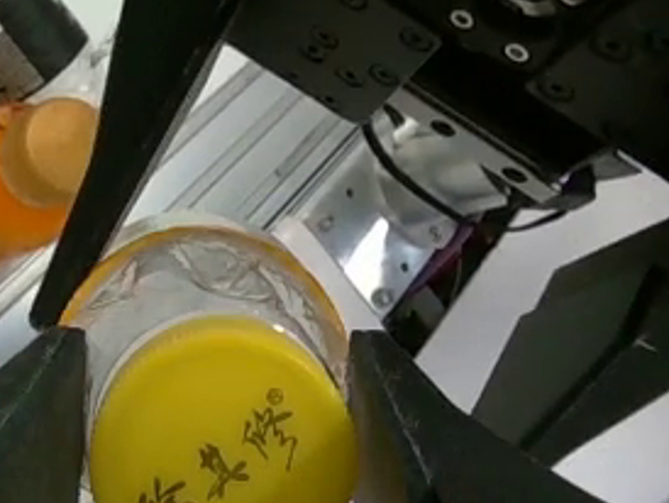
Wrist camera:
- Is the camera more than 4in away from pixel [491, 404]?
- yep
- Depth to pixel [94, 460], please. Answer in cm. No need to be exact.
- Looks like 11cm.
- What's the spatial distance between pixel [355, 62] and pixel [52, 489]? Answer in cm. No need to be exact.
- Best guess: 12cm.
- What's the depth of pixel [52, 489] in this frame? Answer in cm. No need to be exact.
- Maybe 12cm.
